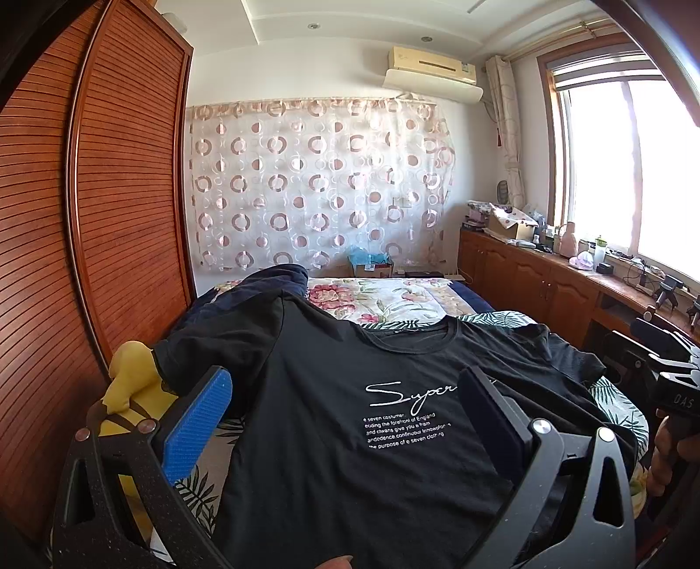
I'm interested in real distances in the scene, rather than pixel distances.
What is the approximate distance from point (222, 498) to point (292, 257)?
210.6cm

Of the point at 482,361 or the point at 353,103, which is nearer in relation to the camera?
the point at 482,361

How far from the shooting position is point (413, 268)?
7.613 feet

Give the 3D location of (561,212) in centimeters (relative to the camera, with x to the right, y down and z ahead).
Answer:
(166.9, -61.8, 149.5)

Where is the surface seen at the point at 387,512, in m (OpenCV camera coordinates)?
(0.040, 0.199, 0.183)

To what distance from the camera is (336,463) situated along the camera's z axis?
0.782ft

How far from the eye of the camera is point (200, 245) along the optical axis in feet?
6.79

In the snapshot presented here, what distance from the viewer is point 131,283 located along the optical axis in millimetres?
748

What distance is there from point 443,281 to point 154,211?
164.5cm

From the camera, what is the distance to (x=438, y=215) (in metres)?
2.18

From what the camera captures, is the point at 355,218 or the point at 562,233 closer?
the point at 562,233

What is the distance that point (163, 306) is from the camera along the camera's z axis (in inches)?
38.83

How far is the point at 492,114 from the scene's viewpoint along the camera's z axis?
72.64 inches

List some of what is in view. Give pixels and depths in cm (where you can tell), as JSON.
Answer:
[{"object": "slatted wooden wardrobe", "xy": [87, 219]}, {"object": "bed", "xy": [393, 302], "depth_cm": 133.8}, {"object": "yellow garment", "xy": [131, 385], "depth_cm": 39.5}, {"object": "black T-shirt", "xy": [350, 416], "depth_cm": 29.8}, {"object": "dark blue quilt", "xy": [258, 284], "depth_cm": 47.2}]

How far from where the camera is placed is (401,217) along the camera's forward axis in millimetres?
2175

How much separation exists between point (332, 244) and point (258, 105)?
136.0cm

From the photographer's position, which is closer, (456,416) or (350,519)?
(350,519)

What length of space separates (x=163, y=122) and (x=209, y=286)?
5.286ft
